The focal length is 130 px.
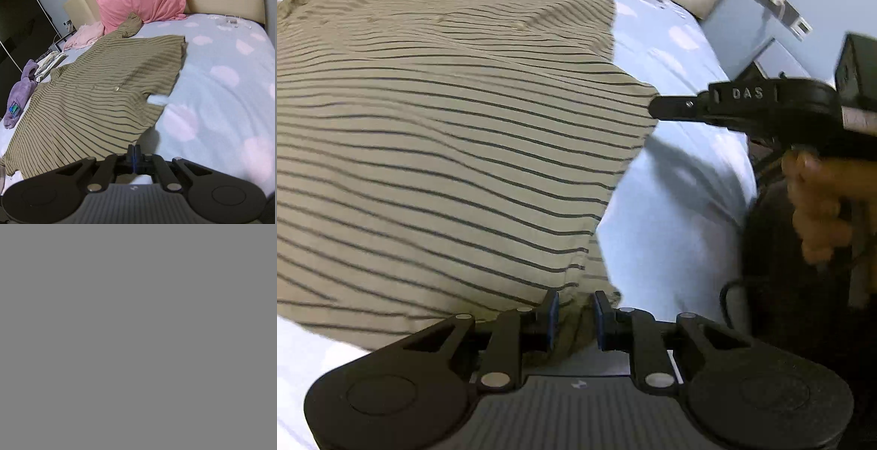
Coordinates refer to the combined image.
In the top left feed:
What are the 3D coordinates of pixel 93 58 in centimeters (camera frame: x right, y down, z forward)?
(-18.4, -22.5, 52.3)

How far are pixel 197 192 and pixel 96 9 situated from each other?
1.427 metres

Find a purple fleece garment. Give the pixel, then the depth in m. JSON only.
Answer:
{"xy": [21, 91], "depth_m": 0.648}

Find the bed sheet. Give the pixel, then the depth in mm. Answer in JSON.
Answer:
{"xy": [227, 102], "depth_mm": 183}

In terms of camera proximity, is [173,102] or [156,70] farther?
[156,70]

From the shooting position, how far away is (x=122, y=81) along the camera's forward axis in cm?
30.3

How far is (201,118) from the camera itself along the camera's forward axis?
19.0cm

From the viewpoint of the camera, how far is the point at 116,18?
2.683 feet

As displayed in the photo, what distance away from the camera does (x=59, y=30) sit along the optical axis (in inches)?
69.90

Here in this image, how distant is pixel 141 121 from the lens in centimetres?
21.8

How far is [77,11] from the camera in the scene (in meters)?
1.103

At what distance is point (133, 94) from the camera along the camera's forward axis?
25.3 centimetres

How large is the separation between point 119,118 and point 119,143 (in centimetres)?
5.0

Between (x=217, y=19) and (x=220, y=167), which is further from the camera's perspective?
(x=217, y=19)

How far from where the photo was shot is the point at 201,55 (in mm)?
283

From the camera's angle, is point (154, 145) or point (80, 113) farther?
point (80, 113)

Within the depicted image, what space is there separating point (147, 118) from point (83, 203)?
186mm

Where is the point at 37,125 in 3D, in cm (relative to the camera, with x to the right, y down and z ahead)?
(-32.8, 4.3, 35.9)

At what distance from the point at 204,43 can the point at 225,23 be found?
22.6 cm

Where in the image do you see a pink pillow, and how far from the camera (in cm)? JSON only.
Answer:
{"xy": [142, 7], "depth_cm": 63.9}
